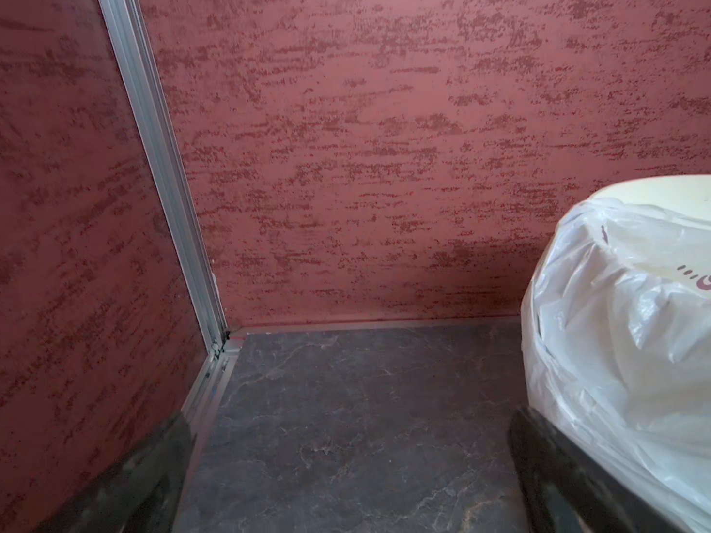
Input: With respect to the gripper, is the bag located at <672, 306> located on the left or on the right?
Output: right
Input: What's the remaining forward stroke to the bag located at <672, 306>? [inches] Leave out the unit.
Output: 1.8
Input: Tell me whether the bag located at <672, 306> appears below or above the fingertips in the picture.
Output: above
